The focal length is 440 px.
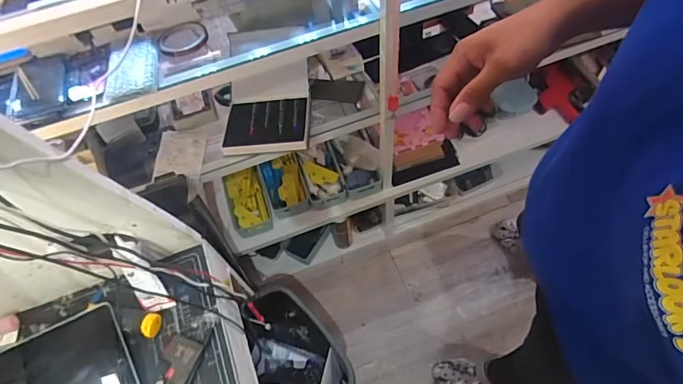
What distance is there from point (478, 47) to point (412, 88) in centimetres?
97.5

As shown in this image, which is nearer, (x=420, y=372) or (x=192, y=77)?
(x=192, y=77)

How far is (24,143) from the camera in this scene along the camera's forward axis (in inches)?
16.61

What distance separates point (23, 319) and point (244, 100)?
0.609 meters

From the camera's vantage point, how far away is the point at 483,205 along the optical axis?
1.515 metres

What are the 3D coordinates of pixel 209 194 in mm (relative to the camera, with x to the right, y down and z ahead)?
(-366, 7, 1234)

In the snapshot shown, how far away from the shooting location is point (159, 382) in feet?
1.942

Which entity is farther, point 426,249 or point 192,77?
point 426,249

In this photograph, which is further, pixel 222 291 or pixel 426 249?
pixel 426 249

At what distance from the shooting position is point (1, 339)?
638 mm

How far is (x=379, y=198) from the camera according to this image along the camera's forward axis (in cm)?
122.8

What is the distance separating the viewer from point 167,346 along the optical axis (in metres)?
0.618

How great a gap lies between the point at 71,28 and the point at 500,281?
127.4 cm

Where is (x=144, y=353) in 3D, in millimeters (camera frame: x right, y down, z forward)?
(-273, 225, 618)

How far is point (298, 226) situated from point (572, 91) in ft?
2.962

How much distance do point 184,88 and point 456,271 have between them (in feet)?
3.327

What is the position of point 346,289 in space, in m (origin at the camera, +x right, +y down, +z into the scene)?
(0.015, 0.312, 1.420)

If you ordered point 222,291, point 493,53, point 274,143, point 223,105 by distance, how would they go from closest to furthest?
point 493,53, point 222,291, point 274,143, point 223,105

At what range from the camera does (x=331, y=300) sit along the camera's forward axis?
1.400 m

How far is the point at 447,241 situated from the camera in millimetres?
1476

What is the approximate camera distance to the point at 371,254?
4.793 ft

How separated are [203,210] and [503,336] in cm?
95.1

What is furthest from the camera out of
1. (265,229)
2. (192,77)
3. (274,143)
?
(265,229)
